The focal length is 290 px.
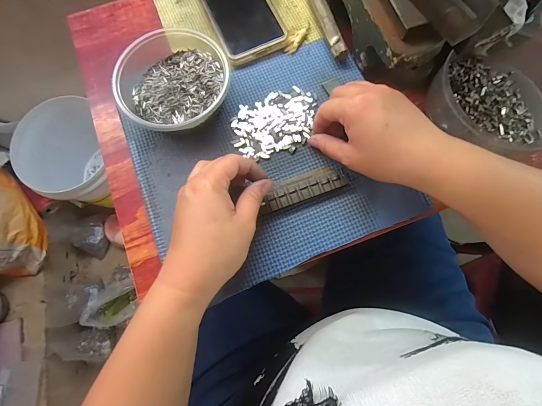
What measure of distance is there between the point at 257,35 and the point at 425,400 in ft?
1.202

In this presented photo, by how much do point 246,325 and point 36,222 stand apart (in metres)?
0.678

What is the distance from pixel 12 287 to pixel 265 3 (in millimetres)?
929

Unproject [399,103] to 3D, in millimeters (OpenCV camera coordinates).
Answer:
(104, -81, 240)

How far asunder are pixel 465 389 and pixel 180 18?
0.448 m

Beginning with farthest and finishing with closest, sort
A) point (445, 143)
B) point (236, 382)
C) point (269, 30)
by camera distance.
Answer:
point (236, 382)
point (269, 30)
point (445, 143)

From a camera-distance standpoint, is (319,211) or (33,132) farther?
(33,132)

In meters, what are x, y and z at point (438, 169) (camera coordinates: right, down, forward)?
(0.131, -0.026, 0.230)

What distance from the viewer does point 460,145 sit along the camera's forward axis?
0.235 meters

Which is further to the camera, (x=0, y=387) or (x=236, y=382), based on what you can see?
(x=0, y=387)

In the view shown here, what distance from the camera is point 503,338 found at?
1.789 ft

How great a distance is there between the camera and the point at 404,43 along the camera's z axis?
270 millimetres

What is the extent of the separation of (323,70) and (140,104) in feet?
0.676

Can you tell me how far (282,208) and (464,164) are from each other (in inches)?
6.21

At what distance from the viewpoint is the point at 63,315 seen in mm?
836

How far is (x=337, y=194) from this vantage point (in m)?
0.301

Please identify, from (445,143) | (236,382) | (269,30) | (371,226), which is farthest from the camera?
(236,382)

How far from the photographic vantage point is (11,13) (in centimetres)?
55.6

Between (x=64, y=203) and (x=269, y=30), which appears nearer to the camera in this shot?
(x=269, y=30)

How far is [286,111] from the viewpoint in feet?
1.056

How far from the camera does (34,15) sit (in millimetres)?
564

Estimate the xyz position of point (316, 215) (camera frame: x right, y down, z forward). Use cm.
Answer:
(4.6, 1.3, 29.9)

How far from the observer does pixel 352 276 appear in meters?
0.440
